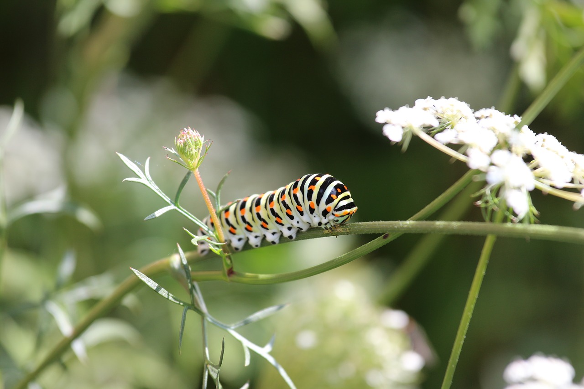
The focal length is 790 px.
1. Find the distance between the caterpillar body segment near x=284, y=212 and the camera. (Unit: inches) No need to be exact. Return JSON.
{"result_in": 8}
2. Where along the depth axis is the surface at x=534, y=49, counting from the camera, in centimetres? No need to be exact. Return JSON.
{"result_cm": 30}
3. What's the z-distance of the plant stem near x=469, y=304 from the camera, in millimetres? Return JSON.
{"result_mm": 177}
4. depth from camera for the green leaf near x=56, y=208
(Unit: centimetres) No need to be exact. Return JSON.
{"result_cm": 24}
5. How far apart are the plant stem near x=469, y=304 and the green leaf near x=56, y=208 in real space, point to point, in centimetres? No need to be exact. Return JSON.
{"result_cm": 13}
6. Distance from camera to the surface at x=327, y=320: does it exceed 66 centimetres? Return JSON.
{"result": false}
